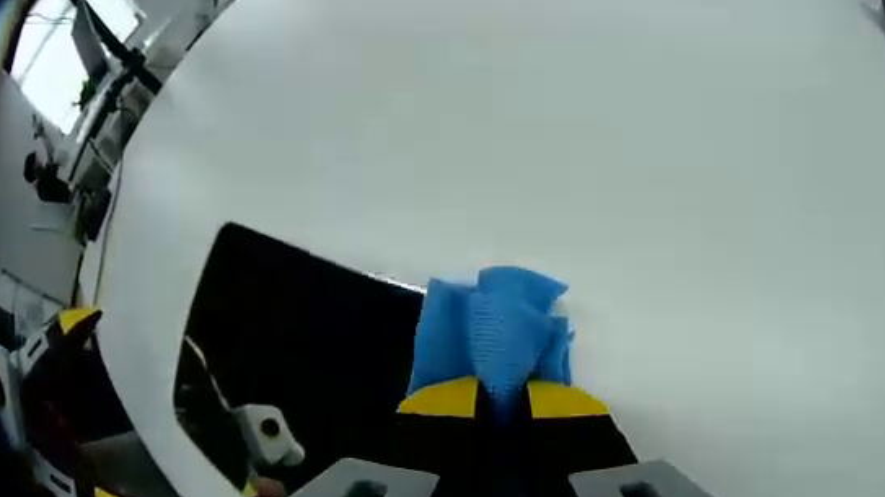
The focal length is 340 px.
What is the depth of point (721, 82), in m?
0.175
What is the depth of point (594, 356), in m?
0.133
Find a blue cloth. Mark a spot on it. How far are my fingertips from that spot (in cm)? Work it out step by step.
Where the fingertips would meet: pixel (513, 367), depth: about 12.8 cm
Blue cloth: pixel (493, 331), depth: about 10.8 cm
Ahead = object depth - fingertip depth = 10.8 - 12.8 = -2.0 cm
Right of the fingertips: about -0.9 cm
Down from the fingertips: about -2.2 cm
Straight-line distance = sqrt(ahead^2 + right^2 + down^2) = sqrt((-2.0)^2 + (-0.9)^2 + (-2.2)^2) = 3.1 cm
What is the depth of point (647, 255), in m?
0.145
